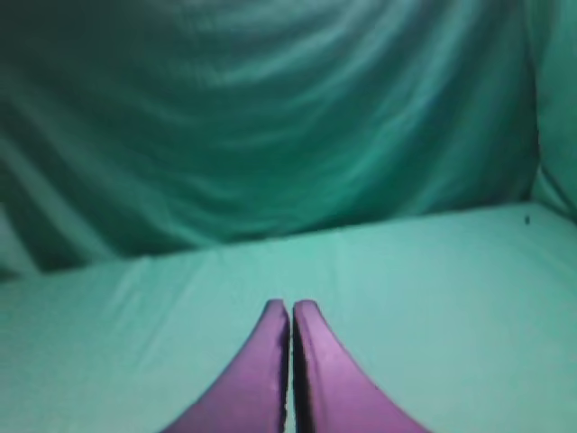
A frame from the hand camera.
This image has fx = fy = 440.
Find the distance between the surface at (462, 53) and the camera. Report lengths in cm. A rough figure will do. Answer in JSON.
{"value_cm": 65}
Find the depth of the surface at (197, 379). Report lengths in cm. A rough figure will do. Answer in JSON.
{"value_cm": 46}
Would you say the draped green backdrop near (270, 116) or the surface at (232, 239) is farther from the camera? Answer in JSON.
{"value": "surface at (232, 239)"}
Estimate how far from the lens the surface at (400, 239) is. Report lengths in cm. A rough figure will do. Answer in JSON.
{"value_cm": 66}
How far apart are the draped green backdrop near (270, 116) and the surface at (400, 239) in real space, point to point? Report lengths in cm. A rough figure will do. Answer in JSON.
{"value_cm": 29}
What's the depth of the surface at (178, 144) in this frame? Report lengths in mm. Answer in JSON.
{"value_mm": 774}
